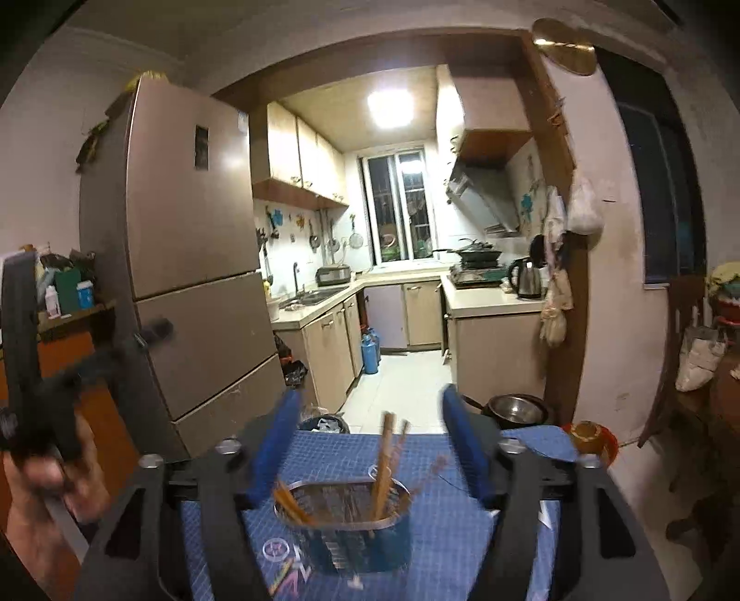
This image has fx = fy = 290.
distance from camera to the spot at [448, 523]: 33 centimeters
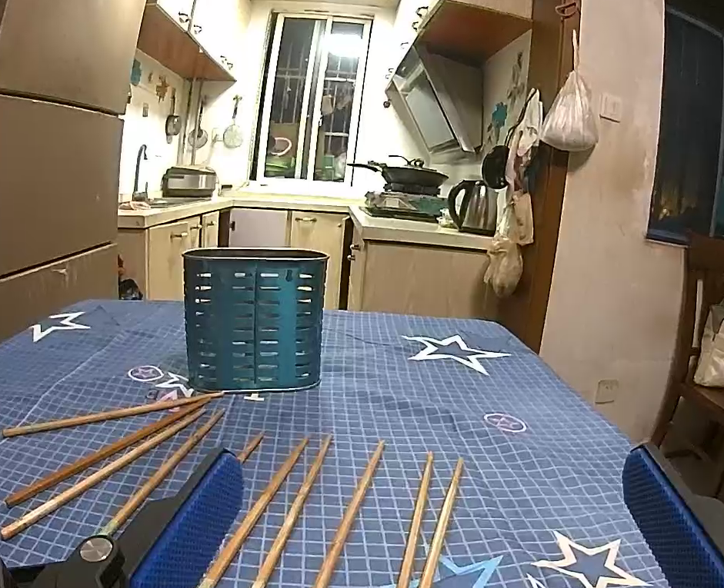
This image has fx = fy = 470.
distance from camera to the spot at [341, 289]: 309 centimeters
